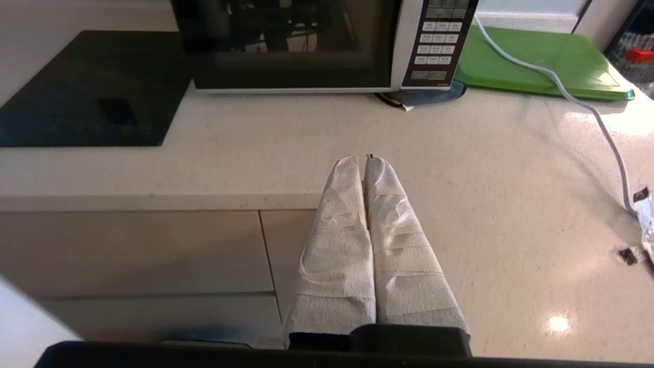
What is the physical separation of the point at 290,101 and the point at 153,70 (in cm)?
32.0

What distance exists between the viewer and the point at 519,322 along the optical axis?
0.379 metres

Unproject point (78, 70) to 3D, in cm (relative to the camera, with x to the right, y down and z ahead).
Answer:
(-53.1, -24.2, 69.7)

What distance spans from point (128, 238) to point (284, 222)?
261 mm

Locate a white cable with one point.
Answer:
[571,98]

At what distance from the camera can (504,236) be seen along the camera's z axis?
45.6 cm

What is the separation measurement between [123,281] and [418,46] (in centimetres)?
71.7

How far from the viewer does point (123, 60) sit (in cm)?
72.8

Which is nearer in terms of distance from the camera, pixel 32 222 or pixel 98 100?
pixel 32 222

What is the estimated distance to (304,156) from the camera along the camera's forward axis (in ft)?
1.783

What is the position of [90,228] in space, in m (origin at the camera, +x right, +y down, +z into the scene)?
(-0.373, 0.070, 0.512)

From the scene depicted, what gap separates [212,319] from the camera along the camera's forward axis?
844 millimetres

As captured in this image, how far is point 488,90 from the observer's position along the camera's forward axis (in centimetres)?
70.8

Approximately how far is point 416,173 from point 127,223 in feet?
1.510

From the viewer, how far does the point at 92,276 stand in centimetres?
63.1

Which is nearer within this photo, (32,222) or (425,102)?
(32,222)

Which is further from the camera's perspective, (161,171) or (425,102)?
(425,102)

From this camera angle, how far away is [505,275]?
416 mm
